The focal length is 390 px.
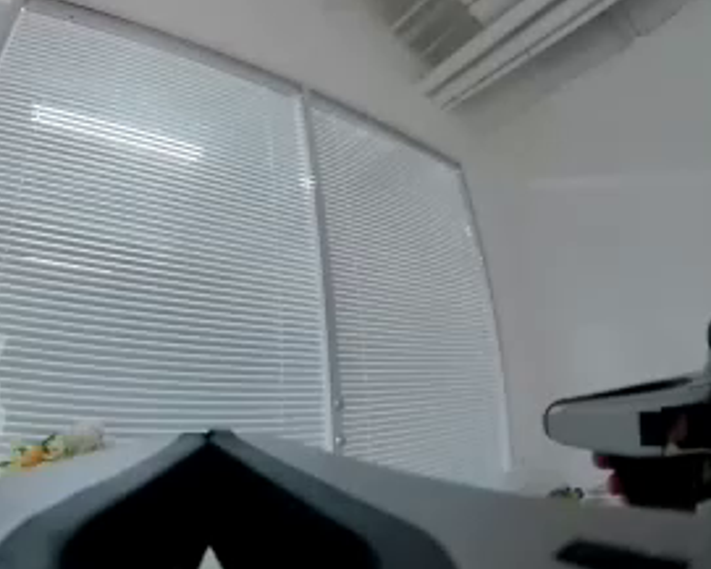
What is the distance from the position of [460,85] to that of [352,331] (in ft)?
5.313

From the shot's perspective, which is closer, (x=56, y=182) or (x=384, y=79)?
(x=56, y=182)

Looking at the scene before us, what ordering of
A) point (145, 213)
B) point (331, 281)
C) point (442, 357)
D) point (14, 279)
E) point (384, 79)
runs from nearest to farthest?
point (14, 279) < point (145, 213) < point (331, 281) < point (442, 357) < point (384, 79)

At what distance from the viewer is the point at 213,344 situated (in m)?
0.919

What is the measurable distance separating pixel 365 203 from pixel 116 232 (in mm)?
880

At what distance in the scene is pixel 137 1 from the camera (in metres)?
0.945

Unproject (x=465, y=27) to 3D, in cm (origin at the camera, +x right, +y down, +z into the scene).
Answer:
(71.5, -141.3, 208.4)

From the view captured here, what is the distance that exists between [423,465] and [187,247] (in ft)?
3.371

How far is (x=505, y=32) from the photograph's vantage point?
178.5cm

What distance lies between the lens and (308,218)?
1222 millimetres

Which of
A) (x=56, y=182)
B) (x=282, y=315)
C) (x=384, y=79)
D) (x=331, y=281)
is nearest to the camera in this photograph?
(x=56, y=182)

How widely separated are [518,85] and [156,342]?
2.142 m

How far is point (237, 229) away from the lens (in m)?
1.037

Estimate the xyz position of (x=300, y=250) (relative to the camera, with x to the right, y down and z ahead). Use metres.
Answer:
(-0.159, -0.100, 1.172)

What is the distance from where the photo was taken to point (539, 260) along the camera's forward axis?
1.875 meters

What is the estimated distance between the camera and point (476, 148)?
7.070ft

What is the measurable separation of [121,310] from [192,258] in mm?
230

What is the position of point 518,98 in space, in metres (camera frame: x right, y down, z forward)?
(0.895, -0.929, 2.015)

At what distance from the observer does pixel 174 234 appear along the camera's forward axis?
90.1 centimetres

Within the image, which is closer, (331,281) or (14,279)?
(14,279)

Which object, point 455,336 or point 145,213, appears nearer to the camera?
point 145,213

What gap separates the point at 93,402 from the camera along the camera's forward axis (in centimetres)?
69.1

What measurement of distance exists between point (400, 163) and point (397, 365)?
0.811 meters
